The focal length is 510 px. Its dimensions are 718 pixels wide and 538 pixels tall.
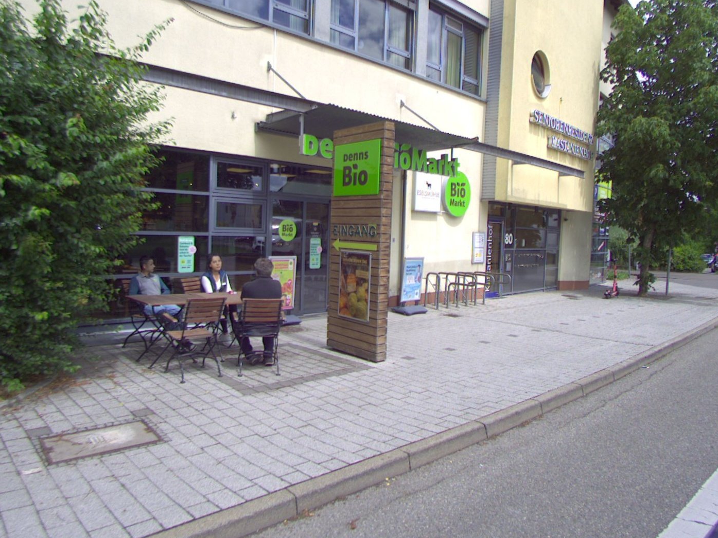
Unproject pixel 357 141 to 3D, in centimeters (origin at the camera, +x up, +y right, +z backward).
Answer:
(163, -2, -671)

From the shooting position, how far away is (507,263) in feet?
50.2

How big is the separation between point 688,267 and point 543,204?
25652 mm

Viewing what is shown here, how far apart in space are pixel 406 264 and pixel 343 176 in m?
4.09

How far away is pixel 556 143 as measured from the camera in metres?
14.7

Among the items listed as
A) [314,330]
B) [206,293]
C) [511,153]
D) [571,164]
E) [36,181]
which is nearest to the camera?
[36,181]

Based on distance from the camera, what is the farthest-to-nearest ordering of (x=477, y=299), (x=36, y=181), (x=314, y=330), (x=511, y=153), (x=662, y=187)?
1. (x=662, y=187)
2. (x=477, y=299)
3. (x=511, y=153)
4. (x=314, y=330)
5. (x=36, y=181)

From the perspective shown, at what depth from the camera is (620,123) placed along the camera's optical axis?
53.7 ft

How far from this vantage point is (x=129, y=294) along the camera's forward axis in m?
6.16

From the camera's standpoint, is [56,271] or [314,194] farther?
[314,194]

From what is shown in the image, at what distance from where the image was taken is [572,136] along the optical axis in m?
15.9

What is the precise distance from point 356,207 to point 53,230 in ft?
11.6

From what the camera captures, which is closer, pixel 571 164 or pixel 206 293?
pixel 206 293

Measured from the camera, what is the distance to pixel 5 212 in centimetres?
440

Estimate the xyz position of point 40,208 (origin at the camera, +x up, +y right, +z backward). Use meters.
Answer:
(0.53, -2.90, -4.54)

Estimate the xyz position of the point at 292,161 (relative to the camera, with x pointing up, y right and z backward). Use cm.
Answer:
(193, -124, -945)

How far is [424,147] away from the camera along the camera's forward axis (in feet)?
35.7

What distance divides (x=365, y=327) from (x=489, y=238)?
8.70m

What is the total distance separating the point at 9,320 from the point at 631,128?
16.3 m

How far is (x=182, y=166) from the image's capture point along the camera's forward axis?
1359 centimetres

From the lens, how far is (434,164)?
9857 millimetres

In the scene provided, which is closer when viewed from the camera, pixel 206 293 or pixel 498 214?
pixel 206 293

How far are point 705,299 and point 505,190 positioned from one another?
8.96m
